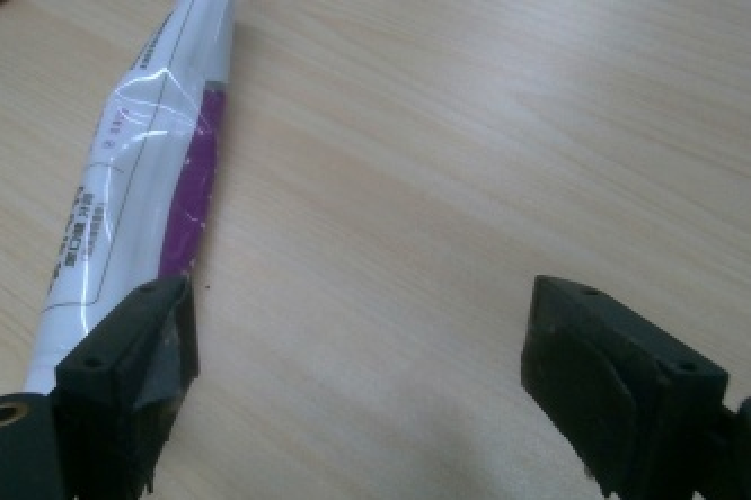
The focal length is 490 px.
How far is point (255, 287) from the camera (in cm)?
15.3
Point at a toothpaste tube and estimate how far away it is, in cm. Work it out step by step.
Pixel: (140, 201)
Edges: (84, 182), (203, 218)
Size in pixels = √((203 − 84)² + (218 − 182)²) = 124 px
Real size ≈ 3.5 cm
Distance = focal length × real size / size in pixels = 490 × 3.5 / 124 = 13.8 cm
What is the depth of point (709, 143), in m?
0.184
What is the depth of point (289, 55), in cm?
20.7
